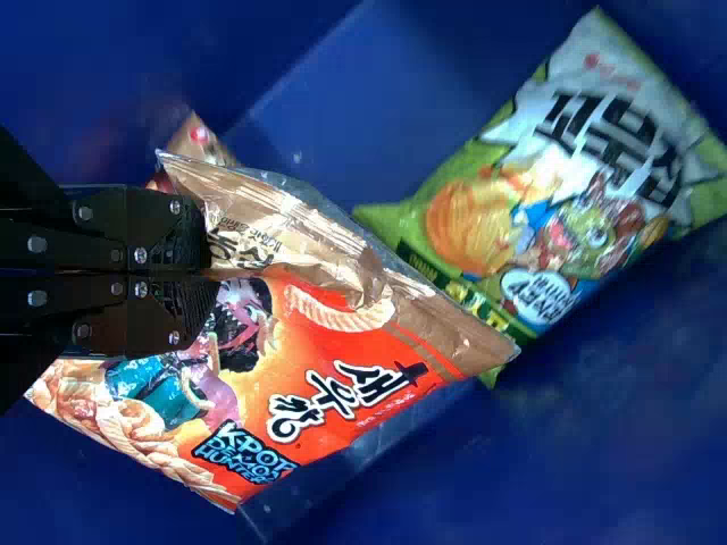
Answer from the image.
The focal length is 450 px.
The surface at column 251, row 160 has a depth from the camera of 26 cm.
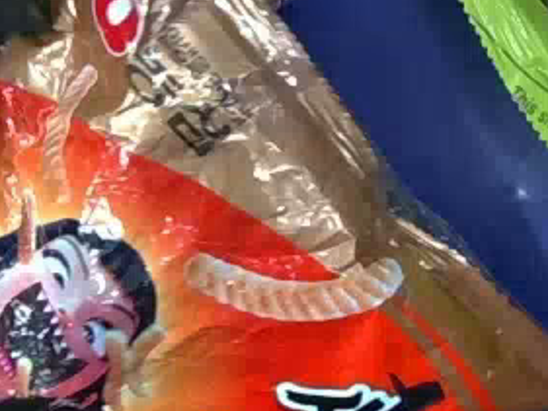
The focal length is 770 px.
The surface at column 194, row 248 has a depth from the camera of 16 cm.
